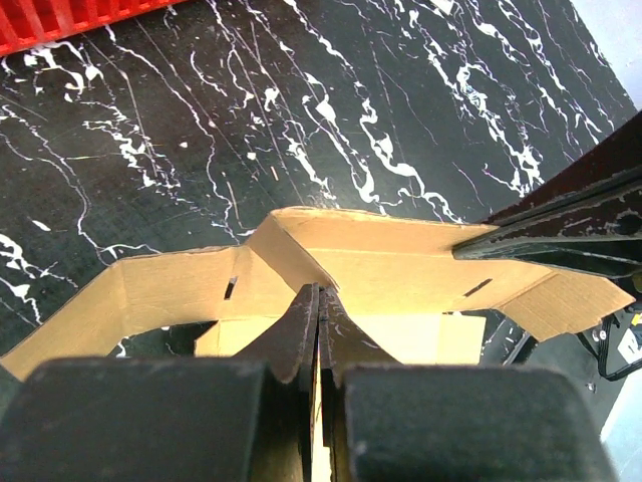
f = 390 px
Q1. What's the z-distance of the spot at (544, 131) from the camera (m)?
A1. 0.445

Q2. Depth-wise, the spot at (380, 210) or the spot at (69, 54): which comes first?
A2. spot at (69, 54)

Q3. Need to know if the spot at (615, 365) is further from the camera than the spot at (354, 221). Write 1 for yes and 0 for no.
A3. 1

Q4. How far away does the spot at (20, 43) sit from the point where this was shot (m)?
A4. 0.228

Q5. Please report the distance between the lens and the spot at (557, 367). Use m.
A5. 0.386

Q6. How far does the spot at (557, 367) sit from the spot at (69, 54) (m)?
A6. 0.489

